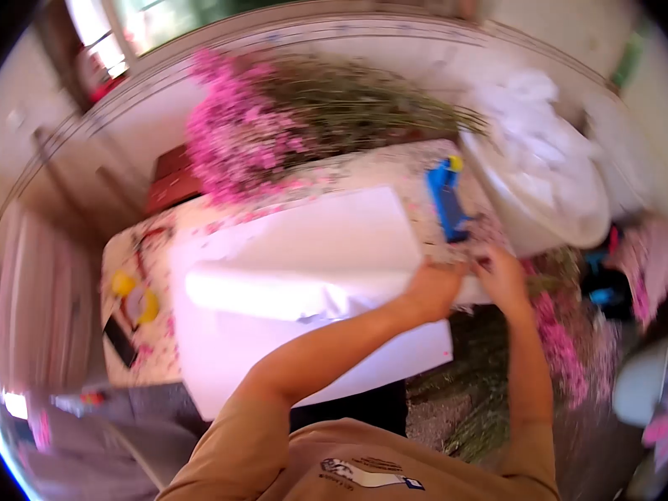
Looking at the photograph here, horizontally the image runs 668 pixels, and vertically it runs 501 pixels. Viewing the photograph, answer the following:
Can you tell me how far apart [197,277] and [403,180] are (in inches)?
22.51

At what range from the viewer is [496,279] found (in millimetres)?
363

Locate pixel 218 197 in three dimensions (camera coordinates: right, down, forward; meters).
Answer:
(-0.303, -0.141, 0.615)

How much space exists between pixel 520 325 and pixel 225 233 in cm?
62.8

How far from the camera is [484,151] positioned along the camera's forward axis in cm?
65.2

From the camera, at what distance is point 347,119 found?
60.7 centimetres

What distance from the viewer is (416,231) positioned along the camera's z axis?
596 mm

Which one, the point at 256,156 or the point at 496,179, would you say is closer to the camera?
the point at 256,156

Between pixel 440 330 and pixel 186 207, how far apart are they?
2.352ft

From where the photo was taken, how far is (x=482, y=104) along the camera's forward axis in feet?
2.69

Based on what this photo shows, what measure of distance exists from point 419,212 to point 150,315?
2.444 feet

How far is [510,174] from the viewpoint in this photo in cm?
63.0

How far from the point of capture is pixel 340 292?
414 millimetres

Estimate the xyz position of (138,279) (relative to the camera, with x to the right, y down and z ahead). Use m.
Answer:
(-0.547, 0.074, 0.561)

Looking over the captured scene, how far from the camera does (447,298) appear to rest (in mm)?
365

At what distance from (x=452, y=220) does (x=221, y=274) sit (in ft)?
1.78

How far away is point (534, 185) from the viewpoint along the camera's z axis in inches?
24.11

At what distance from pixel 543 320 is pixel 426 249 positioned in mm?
896

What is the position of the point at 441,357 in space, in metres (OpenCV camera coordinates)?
(0.229, 0.228, 0.482)
